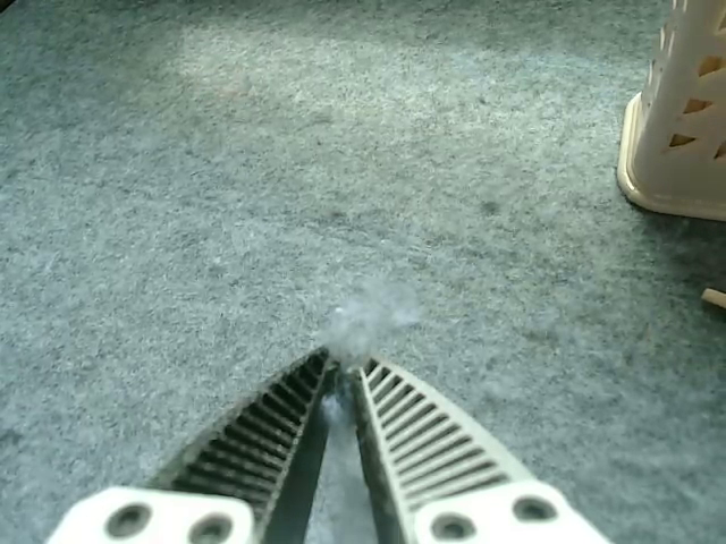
Looking at this photo, what's the depth of the spot at pixel 58,334? Tell me briefly. The depth at the spot at pixel 58,334 is 22.7 centimeters.
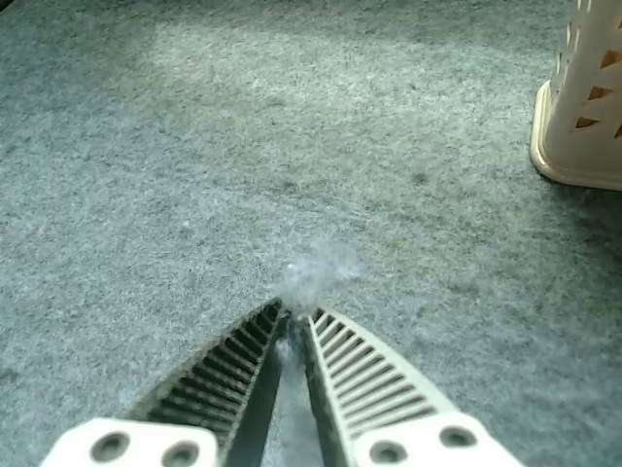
Looking at this photo, what's the depth of the spot at pixel 198,243? Tell me briefly. The depth at the spot at pixel 198,243 is 22.6 centimeters.
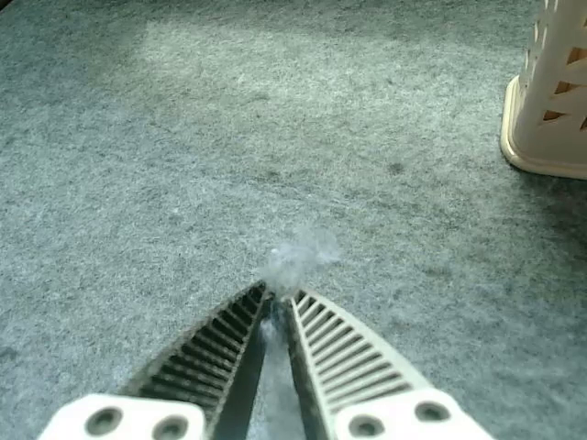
Looking at this photo, what's the depth of the spot at pixel 31,309? Tell me briefly. The depth at the spot at pixel 31,309 is 21.6 centimeters.
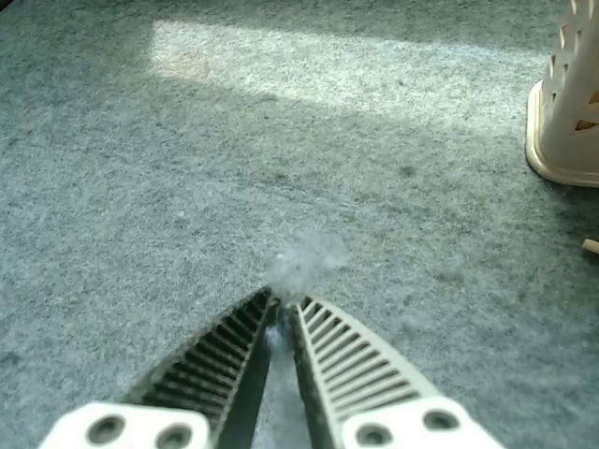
Looking at this photo, what's the depth of the spot at pixel 266,418? Tell me briefly. The depth at the spot at pixel 266,418 is 16.5 centimeters.
